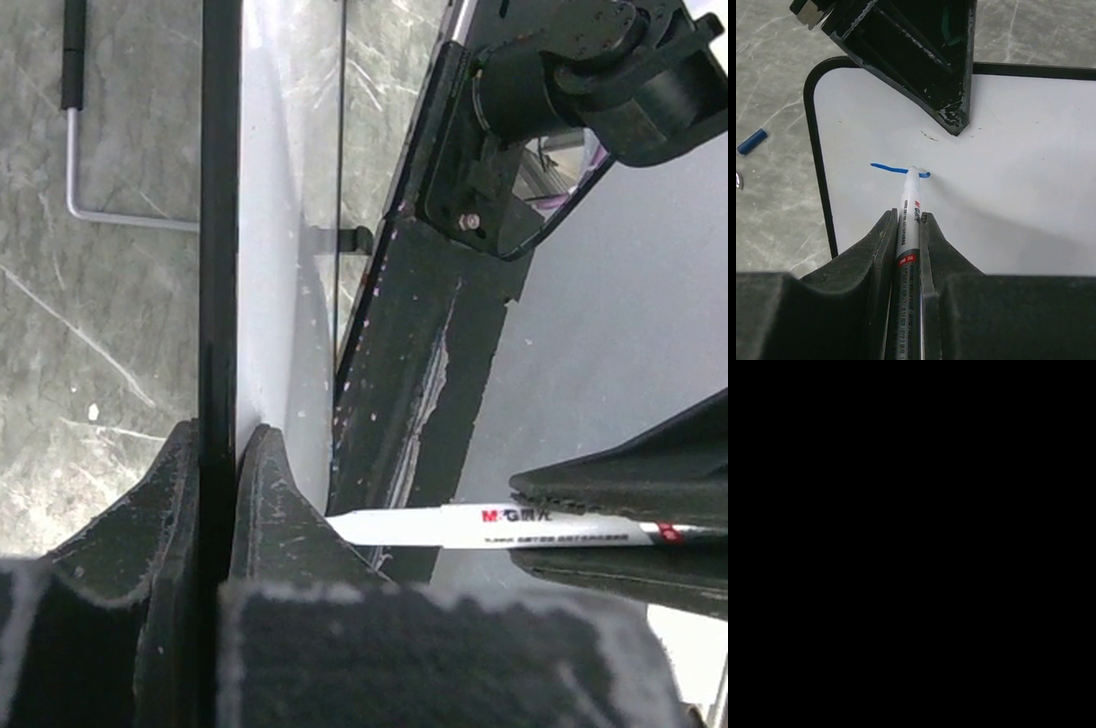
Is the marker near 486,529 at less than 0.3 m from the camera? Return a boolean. True
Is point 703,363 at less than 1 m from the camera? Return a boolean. True
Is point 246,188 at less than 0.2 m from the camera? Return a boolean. True
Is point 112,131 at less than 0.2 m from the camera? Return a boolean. False
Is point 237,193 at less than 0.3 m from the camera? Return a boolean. True
